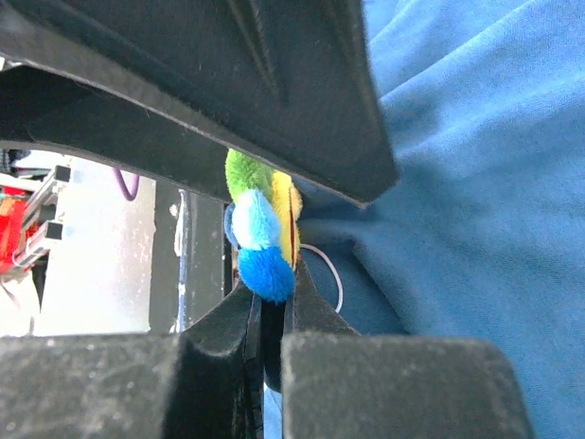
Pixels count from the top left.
### Estimate how far the spot at (79, 321) lies from the spot at (337, 109) in the physical scene. I need it in centimetres.
57.1 cm

### What's the z-distance of the spot at (327, 285) from the camera in centimetres?
18.1 cm

### Camera distance of the spot at (337, 109) in centimetres?
7.7 cm

### I need to know: is the spot at (504, 334) nearer the camera than the spot at (79, 321) is? True or false?
true

